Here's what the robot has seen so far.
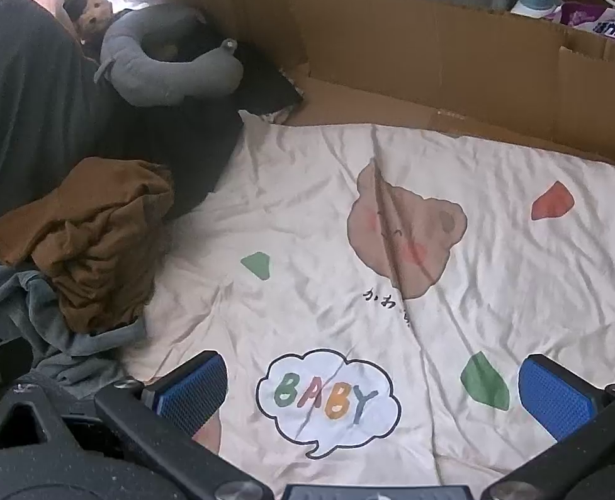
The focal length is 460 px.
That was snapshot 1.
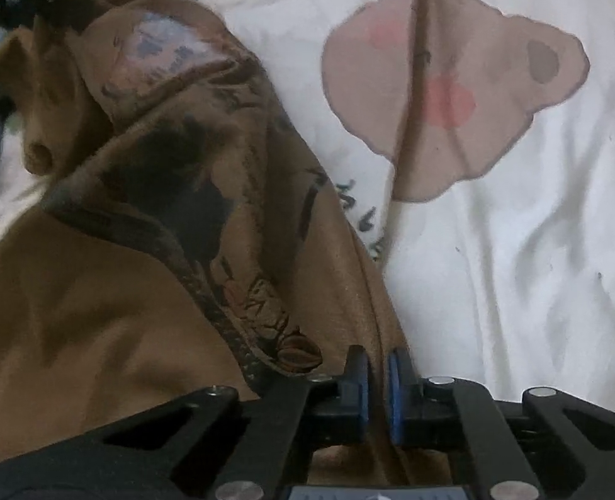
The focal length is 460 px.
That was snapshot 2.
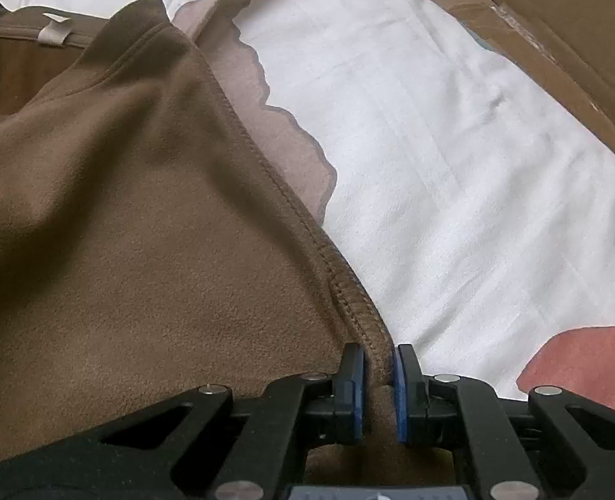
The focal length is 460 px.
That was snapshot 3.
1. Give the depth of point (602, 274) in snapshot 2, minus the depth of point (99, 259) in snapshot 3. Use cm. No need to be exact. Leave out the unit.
3
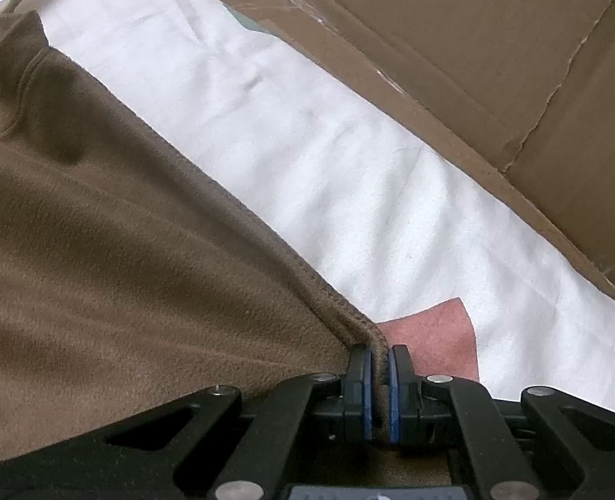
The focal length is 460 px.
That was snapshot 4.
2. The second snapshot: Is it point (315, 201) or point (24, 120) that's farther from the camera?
point (24, 120)
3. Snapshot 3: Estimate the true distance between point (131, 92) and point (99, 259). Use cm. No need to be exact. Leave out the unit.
7
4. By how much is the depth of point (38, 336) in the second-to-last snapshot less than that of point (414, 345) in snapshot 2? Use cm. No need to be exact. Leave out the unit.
6
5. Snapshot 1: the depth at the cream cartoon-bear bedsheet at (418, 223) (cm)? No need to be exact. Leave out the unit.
66
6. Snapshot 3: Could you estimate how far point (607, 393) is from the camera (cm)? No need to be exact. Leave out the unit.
15
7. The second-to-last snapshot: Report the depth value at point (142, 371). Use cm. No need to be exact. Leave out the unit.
12
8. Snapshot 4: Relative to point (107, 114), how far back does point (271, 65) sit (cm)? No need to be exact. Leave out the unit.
8
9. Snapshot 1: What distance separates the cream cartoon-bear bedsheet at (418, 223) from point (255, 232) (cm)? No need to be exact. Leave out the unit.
25
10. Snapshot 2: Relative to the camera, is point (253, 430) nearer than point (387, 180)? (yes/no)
yes
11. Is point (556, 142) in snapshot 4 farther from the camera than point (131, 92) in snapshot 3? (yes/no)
yes
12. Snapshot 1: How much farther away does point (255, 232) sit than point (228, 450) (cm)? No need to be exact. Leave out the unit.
16
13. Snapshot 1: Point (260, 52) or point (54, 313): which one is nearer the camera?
point (54, 313)
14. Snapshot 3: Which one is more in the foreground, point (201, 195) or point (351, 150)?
point (201, 195)
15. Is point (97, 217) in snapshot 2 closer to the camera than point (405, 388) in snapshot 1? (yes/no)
yes
